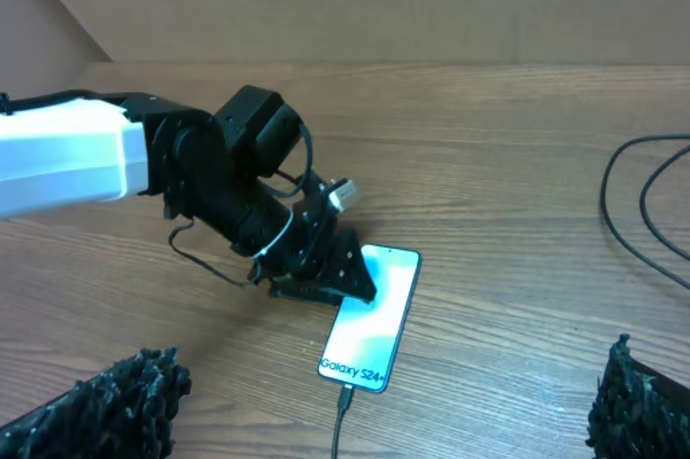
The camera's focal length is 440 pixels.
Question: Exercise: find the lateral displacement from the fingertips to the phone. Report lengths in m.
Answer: Compared with the fingertips, the phone sits off to the side by 0.033 m to the left.

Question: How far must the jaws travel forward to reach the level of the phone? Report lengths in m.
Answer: The along-axis distance from the fingertips to the phone works out to 0.280 m.

